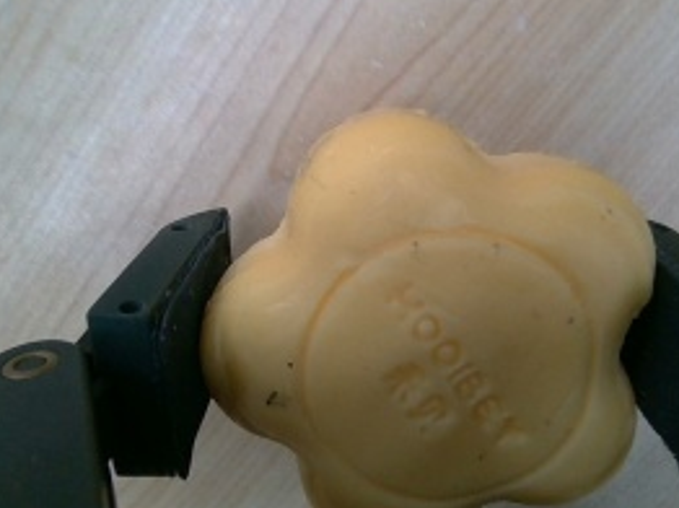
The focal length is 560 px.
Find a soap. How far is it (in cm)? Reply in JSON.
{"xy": [415, 325], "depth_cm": 6.5}
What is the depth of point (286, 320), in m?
0.07
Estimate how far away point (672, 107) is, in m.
0.10
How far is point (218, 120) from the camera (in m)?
0.10
